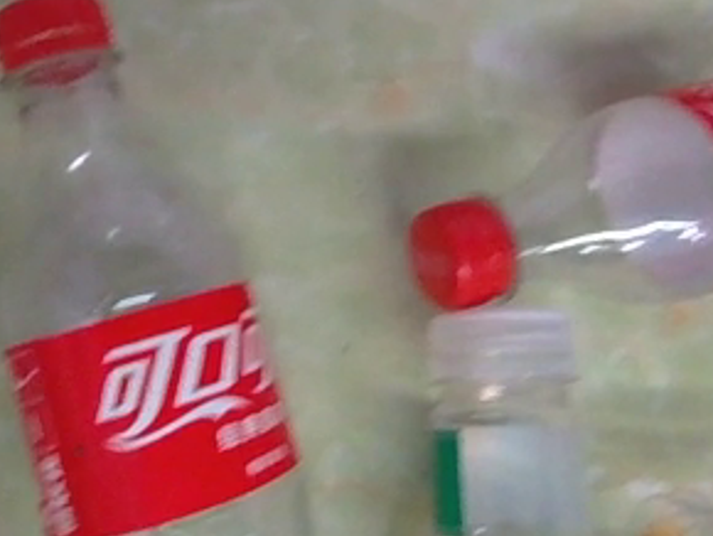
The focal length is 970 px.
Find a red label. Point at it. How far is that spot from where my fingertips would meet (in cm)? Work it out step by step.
Where the fingertips would meet: pixel (311, 448), depth ≈ 9.5 cm
Red label: pixel (156, 419), depth ≈ 20.7 cm
Ahead = object depth - fingertip depth = 20.7 - 9.5 = 11.2 cm
Right of the fingertips ≈ -3.2 cm
Down from the fingertips ≈ 2.9 cm
Total distance = sqrt(ahead^2 + right^2 + down^2) = sqrt(11.2^2 + (-3.2)^2 + 2.9^2) = 12.0 cm
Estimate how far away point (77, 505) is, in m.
0.21
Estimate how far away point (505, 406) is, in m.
0.26
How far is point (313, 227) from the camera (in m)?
0.29
